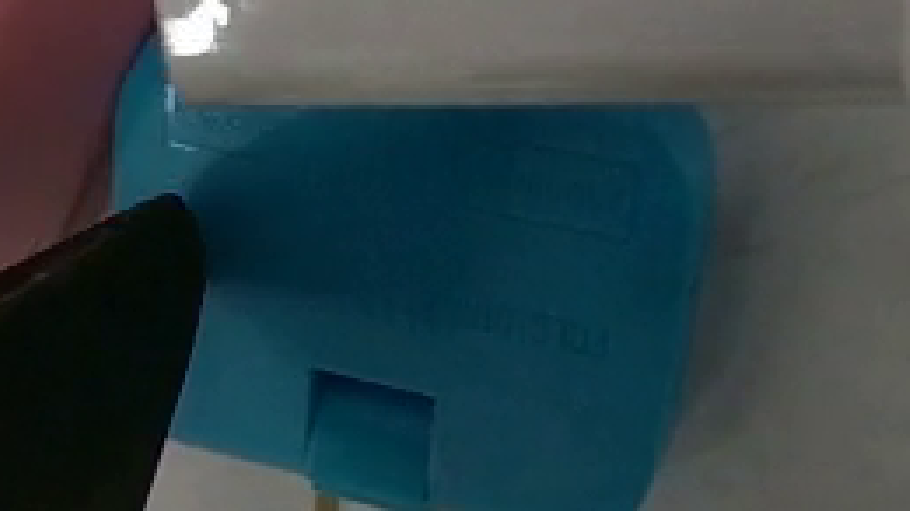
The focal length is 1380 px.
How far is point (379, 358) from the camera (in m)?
0.15
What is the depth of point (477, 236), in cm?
14.4
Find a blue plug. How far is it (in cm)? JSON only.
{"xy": [449, 295], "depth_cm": 14.6}
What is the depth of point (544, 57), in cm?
9.7
